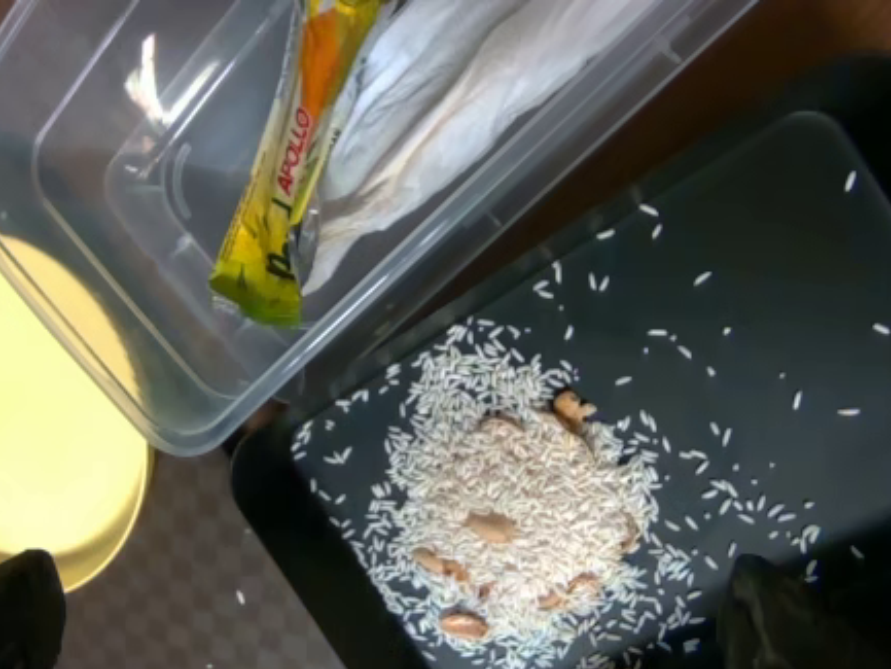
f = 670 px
- How far forward is the tray at pixel <830, 248>, measured from the fingertips along where the gripper points? (in centimeters)
- about 15.9 centimetres
- What horizontal-and-vertical displacement aligns the gripper with the tray at pixel <830, 248>? (in centimeters)
- 15.6 centimetres right; 1.3 centimetres up
